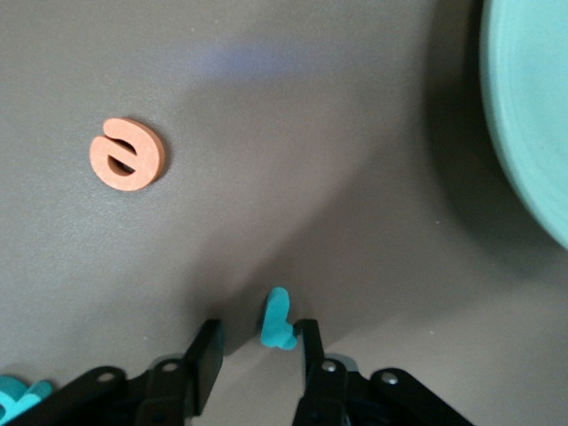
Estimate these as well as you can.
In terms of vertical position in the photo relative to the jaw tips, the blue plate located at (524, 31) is further up.
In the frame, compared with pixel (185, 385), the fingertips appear higher.
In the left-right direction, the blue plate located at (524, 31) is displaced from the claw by 0.096 metres to the right.
